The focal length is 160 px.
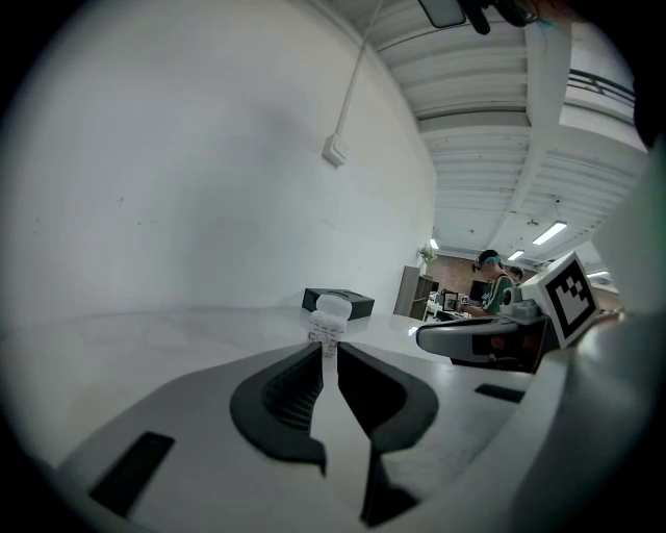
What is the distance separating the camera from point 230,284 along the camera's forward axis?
1.197ft

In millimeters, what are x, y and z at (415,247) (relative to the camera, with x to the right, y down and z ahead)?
(820, -199, 1447)

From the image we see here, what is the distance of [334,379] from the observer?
228mm

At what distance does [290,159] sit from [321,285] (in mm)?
446

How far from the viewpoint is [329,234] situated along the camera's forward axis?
1.907 feet

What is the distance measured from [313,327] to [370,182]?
71.8 cm

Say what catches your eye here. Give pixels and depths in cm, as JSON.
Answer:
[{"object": "container", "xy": [331, 319], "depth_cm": 28.7}]

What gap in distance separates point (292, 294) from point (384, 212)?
68.3 centimetres

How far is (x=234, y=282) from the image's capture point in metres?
0.371

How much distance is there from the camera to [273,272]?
0.449 metres

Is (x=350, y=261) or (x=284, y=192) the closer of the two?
(x=284, y=192)

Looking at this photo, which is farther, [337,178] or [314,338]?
[337,178]

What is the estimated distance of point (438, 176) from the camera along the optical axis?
205.7 centimetres

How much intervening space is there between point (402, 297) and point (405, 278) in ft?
0.534

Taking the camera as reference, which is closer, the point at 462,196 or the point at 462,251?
the point at 462,196

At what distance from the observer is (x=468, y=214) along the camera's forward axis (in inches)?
111.92

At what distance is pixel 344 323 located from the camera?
284mm

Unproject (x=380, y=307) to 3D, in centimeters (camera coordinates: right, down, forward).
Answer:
(33.2, 28.3, 105.8)
